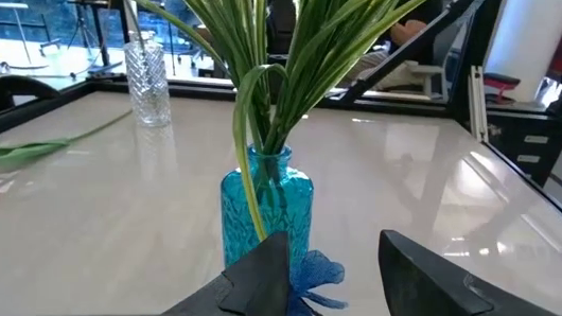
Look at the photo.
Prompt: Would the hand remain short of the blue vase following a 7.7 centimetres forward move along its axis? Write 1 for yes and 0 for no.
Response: 1

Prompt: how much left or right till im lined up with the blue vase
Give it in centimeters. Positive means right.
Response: -2.3

